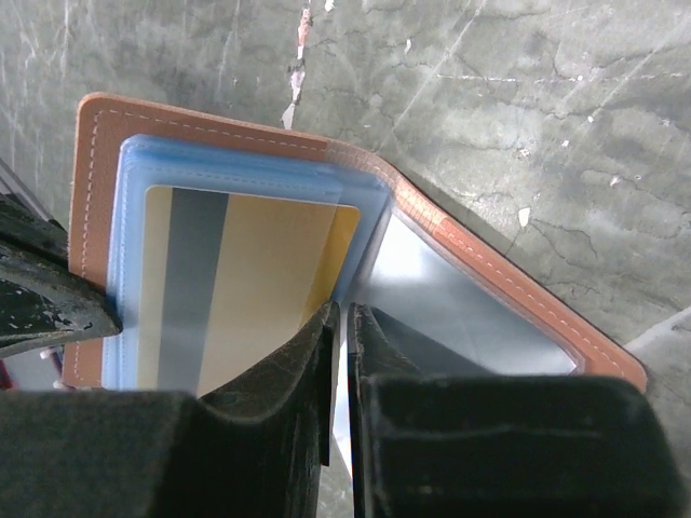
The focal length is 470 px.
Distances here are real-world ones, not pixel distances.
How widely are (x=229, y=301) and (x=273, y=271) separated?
0.051 feet

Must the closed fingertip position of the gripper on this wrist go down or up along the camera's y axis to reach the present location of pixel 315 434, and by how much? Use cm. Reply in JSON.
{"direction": "down", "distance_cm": 1.7}

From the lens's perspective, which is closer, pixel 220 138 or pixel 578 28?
pixel 578 28

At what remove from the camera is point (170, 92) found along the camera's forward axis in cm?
20.2

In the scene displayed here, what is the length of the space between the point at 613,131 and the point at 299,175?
0.072m

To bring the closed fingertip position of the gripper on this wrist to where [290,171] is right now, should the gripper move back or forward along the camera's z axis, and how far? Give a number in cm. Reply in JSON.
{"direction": "back", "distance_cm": 3.0}

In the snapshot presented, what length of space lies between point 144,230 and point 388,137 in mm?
68

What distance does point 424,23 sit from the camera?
11.4 centimetres

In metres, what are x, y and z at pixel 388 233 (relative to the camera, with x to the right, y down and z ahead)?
(0.013, -0.007, 0.137)

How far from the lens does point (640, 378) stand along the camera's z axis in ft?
0.325

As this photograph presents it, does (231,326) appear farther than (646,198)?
Yes

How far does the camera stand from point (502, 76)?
0.104 m

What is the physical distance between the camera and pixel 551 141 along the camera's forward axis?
101mm

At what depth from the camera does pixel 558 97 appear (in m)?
0.097

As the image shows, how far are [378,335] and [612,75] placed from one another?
0.243 ft

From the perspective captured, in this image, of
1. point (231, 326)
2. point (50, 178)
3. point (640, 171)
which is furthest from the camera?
point (50, 178)

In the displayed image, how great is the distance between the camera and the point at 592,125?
0.309ft

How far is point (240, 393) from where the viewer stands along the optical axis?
0.261 ft

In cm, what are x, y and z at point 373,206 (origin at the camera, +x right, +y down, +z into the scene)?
(0.8, -1.5, 13.4)

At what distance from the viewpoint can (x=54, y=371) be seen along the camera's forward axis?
426 millimetres

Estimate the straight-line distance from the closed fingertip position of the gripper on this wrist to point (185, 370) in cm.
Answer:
5.3

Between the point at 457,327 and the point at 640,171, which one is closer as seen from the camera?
the point at 640,171

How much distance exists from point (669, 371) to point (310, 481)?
7.7 cm

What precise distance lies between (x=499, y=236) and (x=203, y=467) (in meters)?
0.093

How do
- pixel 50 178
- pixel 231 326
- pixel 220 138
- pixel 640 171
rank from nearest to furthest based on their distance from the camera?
1. pixel 640 171
2. pixel 220 138
3. pixel 231 326
4. pixel 50 178

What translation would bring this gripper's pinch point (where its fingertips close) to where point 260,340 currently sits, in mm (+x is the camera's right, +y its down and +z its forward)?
(-27, 8, 0)

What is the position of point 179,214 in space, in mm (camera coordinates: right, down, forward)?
(-40, -11, 114)
